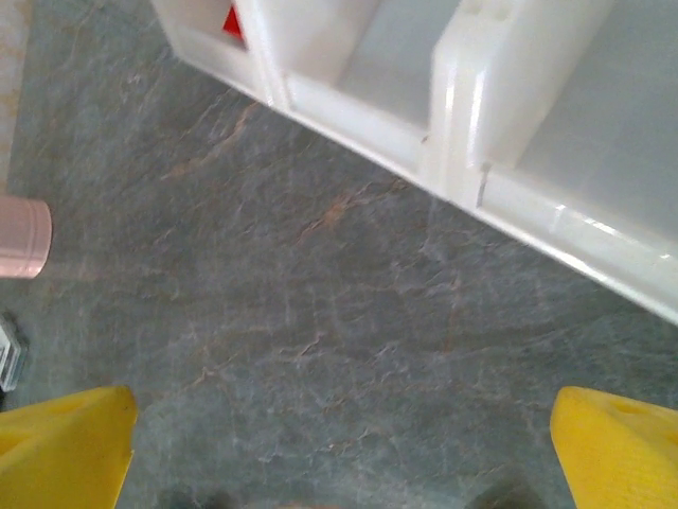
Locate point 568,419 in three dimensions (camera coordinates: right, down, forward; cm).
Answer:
(4.8, 3.6, 8.8)

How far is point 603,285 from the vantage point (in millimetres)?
170

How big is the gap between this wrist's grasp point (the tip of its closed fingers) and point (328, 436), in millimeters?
158

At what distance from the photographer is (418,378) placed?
0.686ft

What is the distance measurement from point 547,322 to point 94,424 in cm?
17.0

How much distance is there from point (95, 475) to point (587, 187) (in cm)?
19.1

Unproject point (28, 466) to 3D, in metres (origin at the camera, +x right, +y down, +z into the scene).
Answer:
(-0.048, 0.033, 0.063)

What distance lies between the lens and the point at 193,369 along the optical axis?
30.4 cm

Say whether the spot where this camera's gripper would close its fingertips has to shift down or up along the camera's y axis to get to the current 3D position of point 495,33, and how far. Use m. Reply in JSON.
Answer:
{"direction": "up", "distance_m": 0.100}

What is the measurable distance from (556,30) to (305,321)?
0.189m

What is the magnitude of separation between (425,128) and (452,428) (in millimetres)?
139

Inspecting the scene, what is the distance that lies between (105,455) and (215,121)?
280 mm

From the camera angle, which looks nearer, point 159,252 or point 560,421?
point 560,421

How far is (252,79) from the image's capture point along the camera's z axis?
23.9 centimetres

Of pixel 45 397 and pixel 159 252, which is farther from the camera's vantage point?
pixel 45 397

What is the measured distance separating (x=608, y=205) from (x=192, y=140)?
0.292 m

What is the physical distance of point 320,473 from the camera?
9.27 inches

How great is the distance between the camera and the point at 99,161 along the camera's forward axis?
0.415m

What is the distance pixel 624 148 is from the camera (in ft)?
0.551

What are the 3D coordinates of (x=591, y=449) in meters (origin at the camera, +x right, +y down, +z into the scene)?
(0.049, 0.039, 0.080)

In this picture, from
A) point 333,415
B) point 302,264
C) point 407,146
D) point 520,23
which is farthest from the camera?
point 302,264

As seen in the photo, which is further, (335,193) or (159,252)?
(159,252)

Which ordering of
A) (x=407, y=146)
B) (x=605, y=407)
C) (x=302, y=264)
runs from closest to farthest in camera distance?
(x=605, y=407) → (x=407, y=146) → (x=302, y=264)

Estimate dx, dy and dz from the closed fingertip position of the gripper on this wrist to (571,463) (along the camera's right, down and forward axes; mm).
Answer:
(48, 10, -6)

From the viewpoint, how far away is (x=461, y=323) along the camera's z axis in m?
0.200

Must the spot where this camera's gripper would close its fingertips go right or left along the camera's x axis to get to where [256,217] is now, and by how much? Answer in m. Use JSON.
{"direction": "left", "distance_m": 0.059}

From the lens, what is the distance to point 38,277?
0.465m
